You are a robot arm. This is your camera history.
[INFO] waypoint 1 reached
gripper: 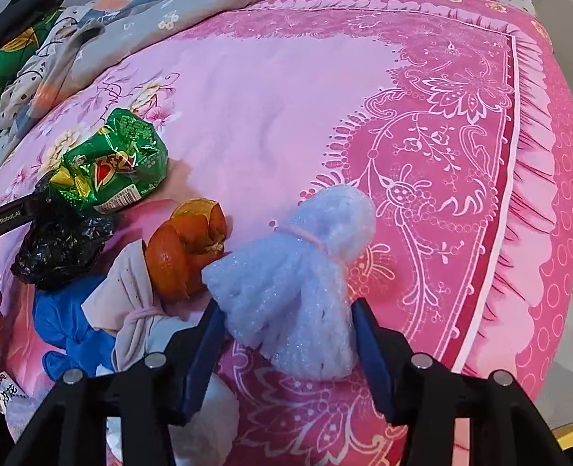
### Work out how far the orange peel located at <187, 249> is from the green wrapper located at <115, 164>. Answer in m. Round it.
Roughly 0.09 m.

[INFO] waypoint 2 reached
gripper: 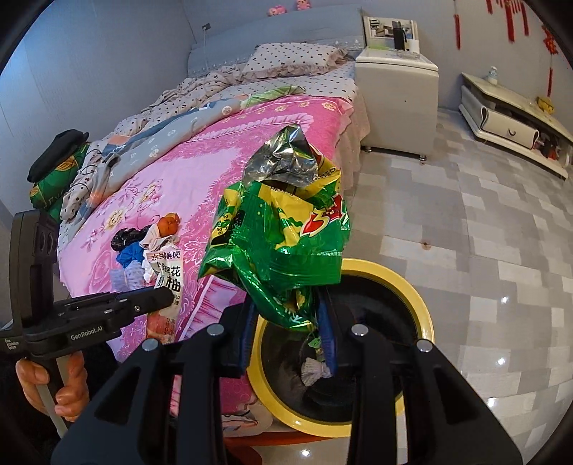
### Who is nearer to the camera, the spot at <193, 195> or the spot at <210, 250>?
The spot at <210, 250>.

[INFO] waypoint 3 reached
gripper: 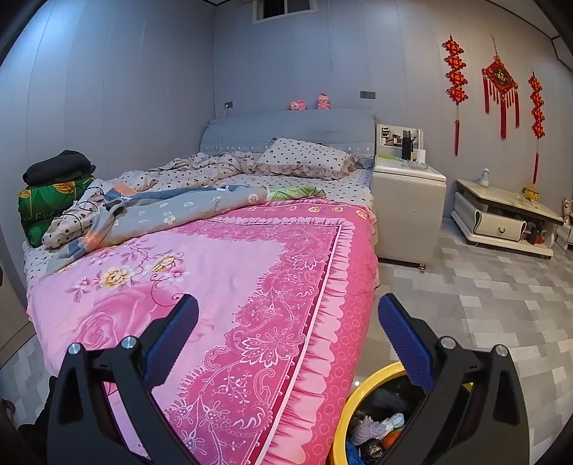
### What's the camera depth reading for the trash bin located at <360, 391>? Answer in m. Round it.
Roughly 0.25 m.

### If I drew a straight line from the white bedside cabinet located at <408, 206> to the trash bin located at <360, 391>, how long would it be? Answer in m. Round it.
Roughly 1.13 m.

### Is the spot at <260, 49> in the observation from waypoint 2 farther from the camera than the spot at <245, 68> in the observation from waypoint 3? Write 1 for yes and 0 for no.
0

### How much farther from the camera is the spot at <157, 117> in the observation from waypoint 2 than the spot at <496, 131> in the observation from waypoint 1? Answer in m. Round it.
1.04 m.

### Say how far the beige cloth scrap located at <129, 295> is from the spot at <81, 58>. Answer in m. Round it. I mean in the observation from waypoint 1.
Roughly 0.63 m.

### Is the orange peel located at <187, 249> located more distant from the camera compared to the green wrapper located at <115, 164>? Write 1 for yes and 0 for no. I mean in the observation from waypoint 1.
0

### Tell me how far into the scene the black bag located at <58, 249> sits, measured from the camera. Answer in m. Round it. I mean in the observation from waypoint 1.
Roughly 0.15 m.

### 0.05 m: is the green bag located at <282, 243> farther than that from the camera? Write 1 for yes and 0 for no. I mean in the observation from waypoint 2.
1

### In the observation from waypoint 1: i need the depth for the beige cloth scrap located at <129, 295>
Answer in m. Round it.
Roughly 0.13 m.

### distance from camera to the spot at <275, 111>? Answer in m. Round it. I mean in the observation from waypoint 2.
Roughly 0.69 m.

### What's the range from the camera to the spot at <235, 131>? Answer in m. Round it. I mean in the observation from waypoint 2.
Roughly 0.69 m.

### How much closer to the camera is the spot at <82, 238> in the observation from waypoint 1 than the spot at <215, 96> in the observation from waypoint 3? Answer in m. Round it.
2.35 m.

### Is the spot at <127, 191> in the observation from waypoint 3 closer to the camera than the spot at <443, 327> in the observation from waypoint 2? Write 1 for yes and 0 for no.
0

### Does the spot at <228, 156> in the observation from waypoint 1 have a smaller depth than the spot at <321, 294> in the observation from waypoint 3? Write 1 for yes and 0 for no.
1

